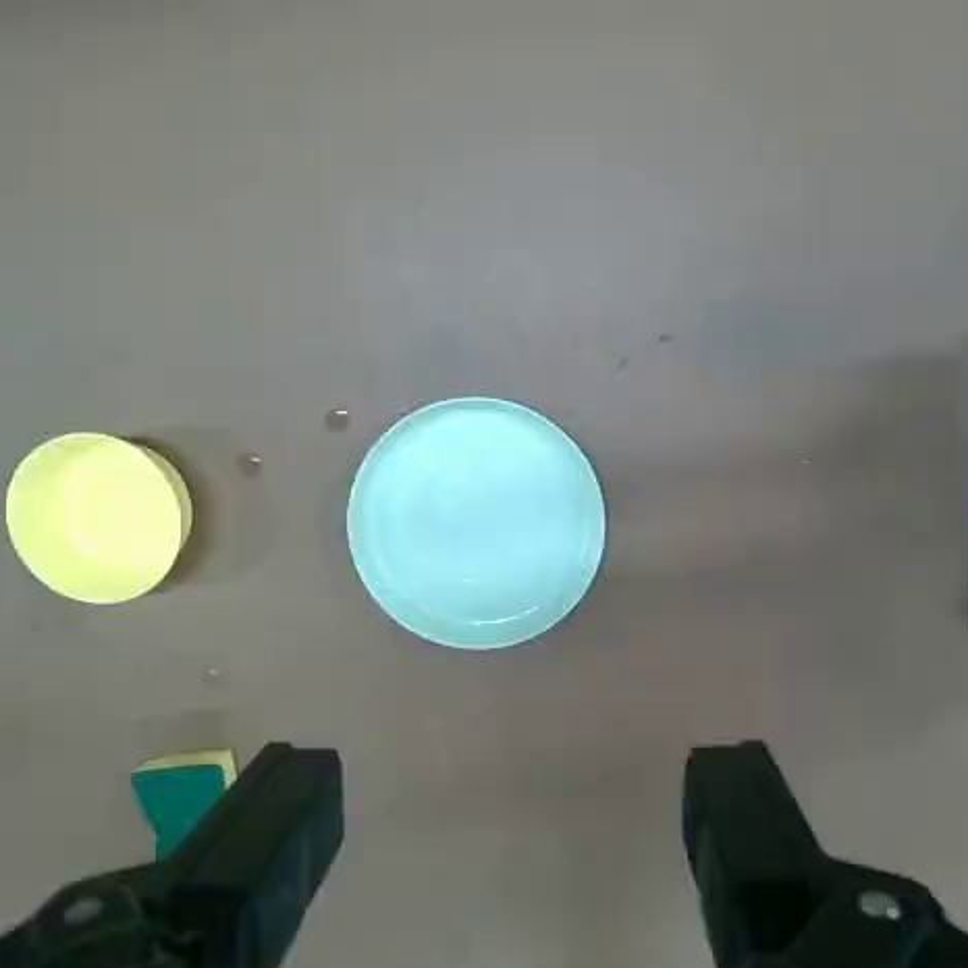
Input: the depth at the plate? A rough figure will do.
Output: 0.59m
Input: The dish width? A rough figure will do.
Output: 0.12m
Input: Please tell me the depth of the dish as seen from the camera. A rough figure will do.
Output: 0.58m
